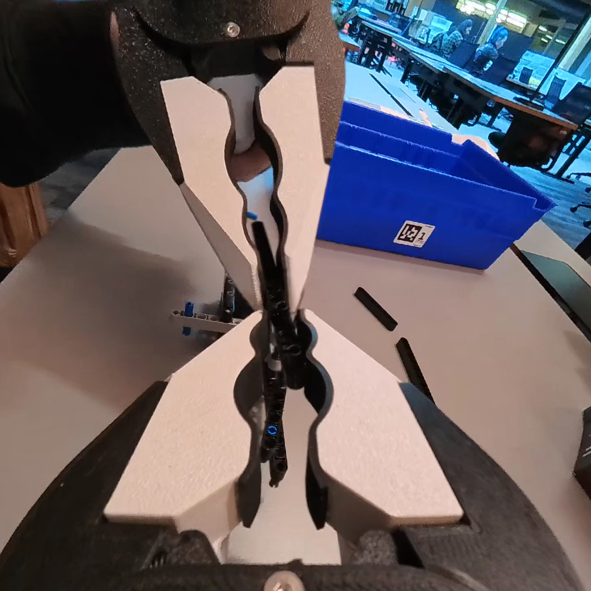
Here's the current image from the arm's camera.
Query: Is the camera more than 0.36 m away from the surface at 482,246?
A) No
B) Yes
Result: B
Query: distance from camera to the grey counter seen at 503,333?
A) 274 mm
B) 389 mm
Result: B
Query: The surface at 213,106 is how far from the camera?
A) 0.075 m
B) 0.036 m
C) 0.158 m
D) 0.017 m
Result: C
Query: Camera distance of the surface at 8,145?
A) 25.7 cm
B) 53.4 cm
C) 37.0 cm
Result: A
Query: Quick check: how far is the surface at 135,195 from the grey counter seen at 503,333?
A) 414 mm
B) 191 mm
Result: A
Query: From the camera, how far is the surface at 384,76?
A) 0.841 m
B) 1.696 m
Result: B
